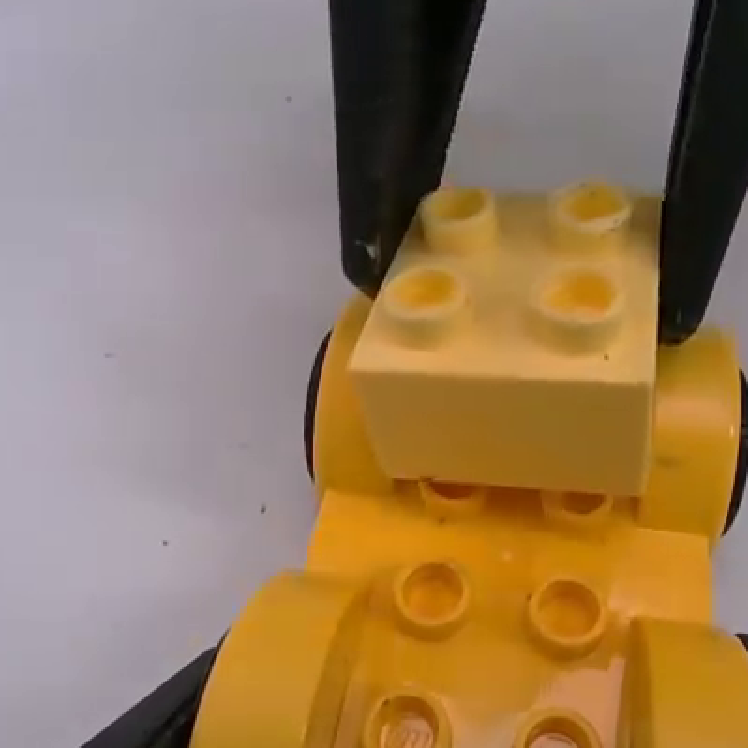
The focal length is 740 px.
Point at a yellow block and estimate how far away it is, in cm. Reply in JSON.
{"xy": [501, 364], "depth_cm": 7.7}
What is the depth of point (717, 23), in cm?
7.4
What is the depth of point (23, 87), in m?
0.20
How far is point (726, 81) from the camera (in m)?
0.07
